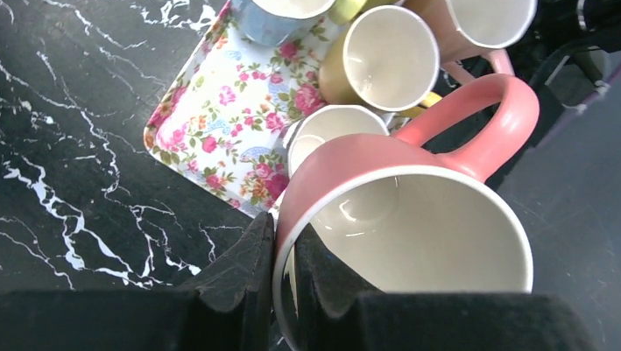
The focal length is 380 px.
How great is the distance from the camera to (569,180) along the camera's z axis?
0.489 m

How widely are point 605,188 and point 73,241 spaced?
2.058 ft

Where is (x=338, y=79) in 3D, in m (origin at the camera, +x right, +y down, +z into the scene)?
(0.022, -0.077, 0.306)

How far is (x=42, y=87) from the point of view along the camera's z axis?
322mm

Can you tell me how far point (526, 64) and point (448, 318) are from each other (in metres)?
0.495

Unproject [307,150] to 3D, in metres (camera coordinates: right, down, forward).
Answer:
(-0.002, -0.018, 0.277)

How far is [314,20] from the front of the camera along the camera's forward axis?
278 millimetres

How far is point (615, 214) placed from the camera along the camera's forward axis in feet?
1.690

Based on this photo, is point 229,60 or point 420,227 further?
point 229,60

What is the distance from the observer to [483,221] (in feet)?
0.434

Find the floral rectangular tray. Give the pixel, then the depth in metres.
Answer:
(215, 127), 0.363 metres

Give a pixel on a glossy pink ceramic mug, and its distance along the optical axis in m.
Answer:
(416, 223), 0.175 m

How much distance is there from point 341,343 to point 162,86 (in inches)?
13.97

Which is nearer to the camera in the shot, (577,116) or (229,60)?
(229,60)

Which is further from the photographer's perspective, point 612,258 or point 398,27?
point 612,258

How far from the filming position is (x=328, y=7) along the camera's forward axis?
26.8 cm

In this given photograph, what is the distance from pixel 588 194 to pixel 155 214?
1.720ft

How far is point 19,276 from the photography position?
32.9cm

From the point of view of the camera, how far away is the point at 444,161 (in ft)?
0.403
